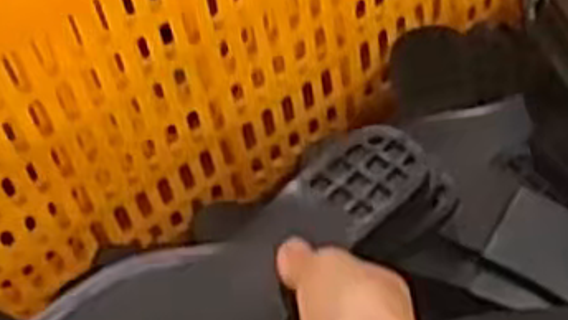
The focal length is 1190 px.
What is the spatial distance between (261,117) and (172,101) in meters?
0.089

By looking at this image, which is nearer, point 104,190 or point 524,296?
point 524,296

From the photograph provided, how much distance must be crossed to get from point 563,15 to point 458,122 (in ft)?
0.304

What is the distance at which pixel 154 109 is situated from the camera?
0.672m

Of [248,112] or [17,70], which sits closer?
[17,70]

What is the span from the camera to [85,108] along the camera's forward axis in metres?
0.639

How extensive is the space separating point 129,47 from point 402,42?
0.772ft

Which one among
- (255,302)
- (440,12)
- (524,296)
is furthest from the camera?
(440,12)

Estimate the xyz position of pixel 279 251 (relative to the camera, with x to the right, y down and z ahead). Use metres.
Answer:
(-0.002, 0.045, 0.581)

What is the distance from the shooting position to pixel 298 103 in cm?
76.7

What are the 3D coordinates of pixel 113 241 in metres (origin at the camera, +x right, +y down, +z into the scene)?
(-0.105, 0.051, 0.740)

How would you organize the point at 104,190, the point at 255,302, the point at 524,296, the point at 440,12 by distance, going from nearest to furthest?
the point at 255,302, the point at 524,296, the point at 104,190, the point at 440,12

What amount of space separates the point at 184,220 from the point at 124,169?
8.3 centimetres

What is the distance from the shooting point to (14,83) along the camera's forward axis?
2.004 ft

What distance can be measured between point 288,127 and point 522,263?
0.648ft

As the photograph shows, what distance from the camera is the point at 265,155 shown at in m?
0.783

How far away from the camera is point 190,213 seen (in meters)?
0.772

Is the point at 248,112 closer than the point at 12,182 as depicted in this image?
No

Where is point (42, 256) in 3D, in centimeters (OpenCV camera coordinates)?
(-14.7, 5.9, 73.2)

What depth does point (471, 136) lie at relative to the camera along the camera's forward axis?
74.0 cm

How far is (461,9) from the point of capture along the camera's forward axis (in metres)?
0.817

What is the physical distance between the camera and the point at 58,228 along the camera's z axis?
2.360 feet

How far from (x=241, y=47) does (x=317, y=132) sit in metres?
0.120
